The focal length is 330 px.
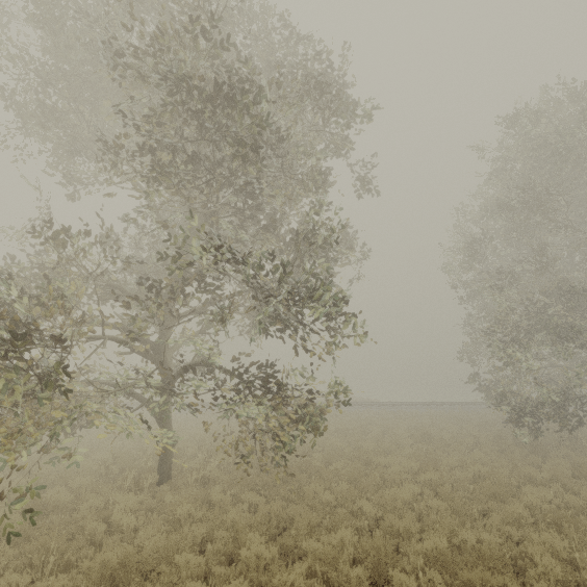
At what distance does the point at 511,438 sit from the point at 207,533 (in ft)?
56.5

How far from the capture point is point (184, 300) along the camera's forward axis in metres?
8.22

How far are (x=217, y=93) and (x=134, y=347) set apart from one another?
568 cm

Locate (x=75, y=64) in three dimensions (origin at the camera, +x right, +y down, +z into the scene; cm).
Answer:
(-670, -708, 1062)

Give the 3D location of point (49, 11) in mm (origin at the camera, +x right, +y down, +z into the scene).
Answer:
(-6426, -7443, 9133)

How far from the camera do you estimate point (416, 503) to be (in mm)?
8823

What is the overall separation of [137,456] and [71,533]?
21.9 ft

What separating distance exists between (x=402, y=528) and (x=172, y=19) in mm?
12358

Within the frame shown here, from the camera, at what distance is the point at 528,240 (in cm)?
1457

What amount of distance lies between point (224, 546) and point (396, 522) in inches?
144

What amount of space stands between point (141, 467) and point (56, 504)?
3.17 m

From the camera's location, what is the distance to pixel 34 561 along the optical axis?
6215mm

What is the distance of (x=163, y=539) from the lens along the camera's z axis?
648 cm

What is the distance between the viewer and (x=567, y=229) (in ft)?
47.2

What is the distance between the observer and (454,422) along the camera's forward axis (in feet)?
71.9

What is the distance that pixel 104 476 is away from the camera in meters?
10.9

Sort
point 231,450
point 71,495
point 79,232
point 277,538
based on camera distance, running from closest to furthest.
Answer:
point 277,538 → point 79,232 → point 71,495 → point 231,450

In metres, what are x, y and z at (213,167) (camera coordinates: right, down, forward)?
(-1.76, -2.82, 7.53)

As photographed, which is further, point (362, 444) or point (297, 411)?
point (362, 444)

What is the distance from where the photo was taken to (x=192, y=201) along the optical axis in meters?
7.33

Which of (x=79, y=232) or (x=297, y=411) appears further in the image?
(x=297, y=411)

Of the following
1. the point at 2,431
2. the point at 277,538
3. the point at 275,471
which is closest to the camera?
the point at 2,431

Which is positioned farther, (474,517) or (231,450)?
(231,450)
